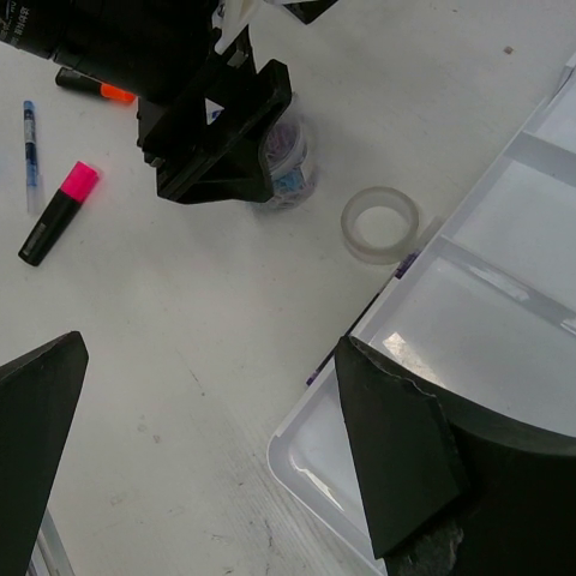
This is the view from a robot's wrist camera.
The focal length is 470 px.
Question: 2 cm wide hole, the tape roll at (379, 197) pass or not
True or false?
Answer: false

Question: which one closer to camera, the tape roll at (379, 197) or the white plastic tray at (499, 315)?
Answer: the white plastic tray

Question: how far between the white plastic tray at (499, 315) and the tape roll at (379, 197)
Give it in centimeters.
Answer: 10.9 cm

